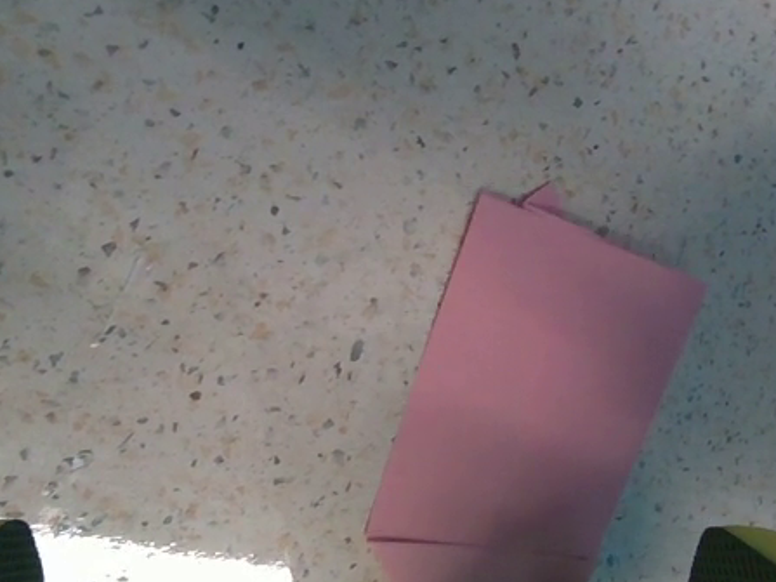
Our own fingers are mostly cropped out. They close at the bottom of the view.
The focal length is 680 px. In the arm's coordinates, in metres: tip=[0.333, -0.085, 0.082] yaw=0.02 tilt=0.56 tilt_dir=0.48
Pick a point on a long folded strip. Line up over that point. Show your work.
Long folded strip: at (535, 396)
Where the gripper would land: (210, 394)
Offset right in the picture ≈ 0.098 m
Offset up in the picture ≈ -0.018 m
Picture right, in the arm's axes = (cos(yaw), sin(yaw)) = (cos(0.02), sin(0.02)) = (1.000, 0.020)
Picture up, in the arm's axes = (-sin(yaw), cos(yaw)) = (-0.020, 1.000)
Move = offset right × picture right + offset up × picture up = 0.098 × (1.000, 0.020) + (-0.018) × (-0.020, 1.000) = (0.098, -0.016) m
Target = tip + move = (0.333, -0.085) + (0.098, -0.016) = (0.431, -0.101) m
Distance to move = √(0.098² + (-0.016)²) = 0.099 m
Lined up already (within 0.02 m)? 0.099 ≥ 0.02, so no
